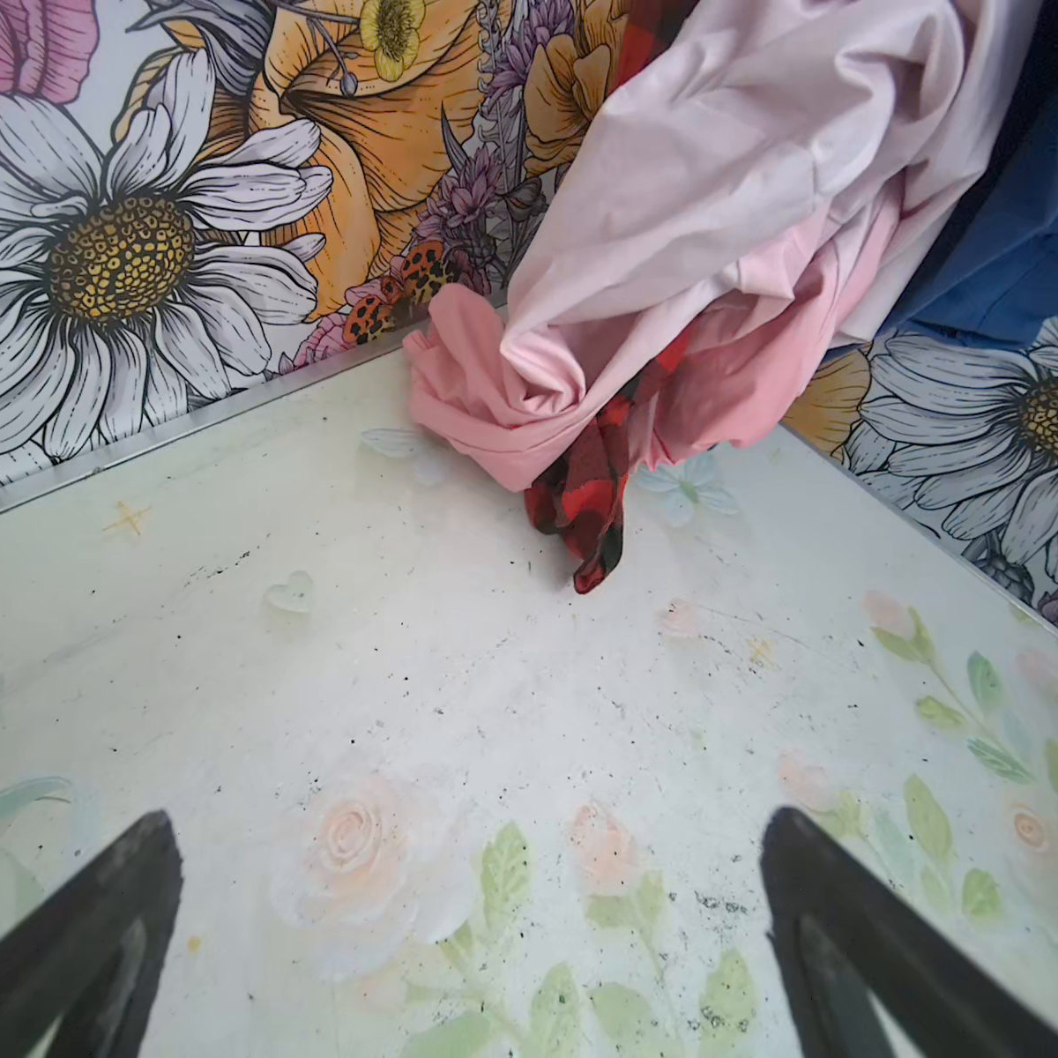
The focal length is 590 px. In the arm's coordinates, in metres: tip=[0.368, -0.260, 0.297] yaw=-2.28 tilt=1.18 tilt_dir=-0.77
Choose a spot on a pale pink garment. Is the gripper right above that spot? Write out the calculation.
Pale pink garment: at (733, 196)
Going straight down, the gripper lands at: (387, 993)
Offset right in the image ≈ 0.136 m
Offset up in the image ≈ 0.280 m
Image right, in the arm's axes = (cos(yaw), sin(yaw)) = (cos(-2.28), sin(-2.28)) = (-0.651, -0.759)
Image up, in the arm's axes = (-sin(yaw), cos(yaw)) = (0.759, -0.651)
Move = offset right × image right + offset up × image up = 0.136 × (-0.651, -0.759) + 0.280 × (0.759, -0.651) = (0.124, -0.286) m
Target = tip + move = (0.368, -0.260) + (0.124, -0.286) = (0.492, -0.546) m
Distance to move = √(0.124² + (-0.286)²) = 0.312 m
Lined up (within 0.02 m)? 0.312 ≥ 0.02, so no
